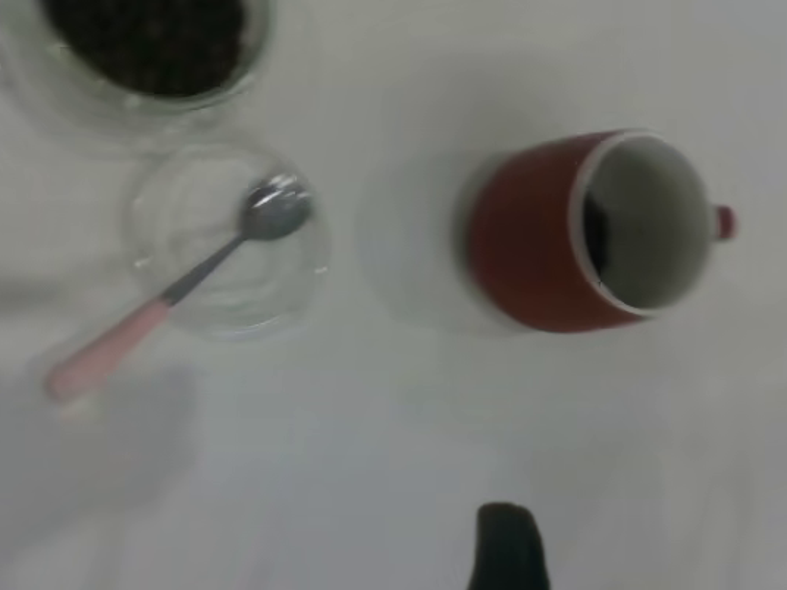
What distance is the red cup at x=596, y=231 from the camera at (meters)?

0.455 meters.

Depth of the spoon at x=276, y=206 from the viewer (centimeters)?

41.1 centimeters.

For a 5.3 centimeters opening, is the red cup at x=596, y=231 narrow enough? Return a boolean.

False

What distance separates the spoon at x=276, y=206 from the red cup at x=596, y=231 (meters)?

0.162 meters.

